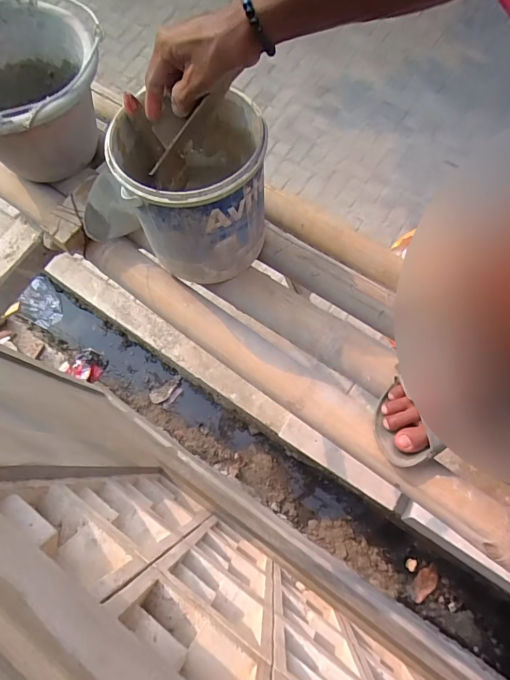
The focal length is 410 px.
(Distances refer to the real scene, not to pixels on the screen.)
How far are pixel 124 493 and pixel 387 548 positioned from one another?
1.632 metres

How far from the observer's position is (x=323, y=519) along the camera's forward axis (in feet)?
6.655

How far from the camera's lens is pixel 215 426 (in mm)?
2165

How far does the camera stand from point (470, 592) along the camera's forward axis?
1.843 meters

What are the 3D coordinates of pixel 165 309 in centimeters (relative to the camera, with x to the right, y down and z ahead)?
(-13.5, -4.6, 60.7)

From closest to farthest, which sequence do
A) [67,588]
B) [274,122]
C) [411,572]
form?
1. [67,588]
2. [411,572]
3. [274,122]

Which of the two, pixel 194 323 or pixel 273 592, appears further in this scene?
pixel 273 592

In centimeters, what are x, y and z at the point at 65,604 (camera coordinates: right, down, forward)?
(-15.5, 21.7, 33.2)

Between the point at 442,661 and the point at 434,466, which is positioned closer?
the point at 434,466

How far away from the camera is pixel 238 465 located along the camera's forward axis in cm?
208.5

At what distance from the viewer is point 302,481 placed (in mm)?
2076

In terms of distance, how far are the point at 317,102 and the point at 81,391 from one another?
1.811 m

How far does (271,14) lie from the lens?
345 millimetres

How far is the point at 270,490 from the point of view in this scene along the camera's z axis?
2.053 m

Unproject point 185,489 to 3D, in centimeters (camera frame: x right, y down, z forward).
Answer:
(-19.0, 41.1, 111.3)

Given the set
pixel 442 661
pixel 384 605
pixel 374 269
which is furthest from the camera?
pixel 384 605

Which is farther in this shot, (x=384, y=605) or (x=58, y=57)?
(x=384, y=605)

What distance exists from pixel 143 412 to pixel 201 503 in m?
1.165

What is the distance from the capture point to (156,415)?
2171 mm

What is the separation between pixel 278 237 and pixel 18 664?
541 millimetres

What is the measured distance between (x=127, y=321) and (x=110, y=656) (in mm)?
1790

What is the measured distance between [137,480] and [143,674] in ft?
2.002

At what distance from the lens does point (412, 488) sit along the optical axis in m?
0.507
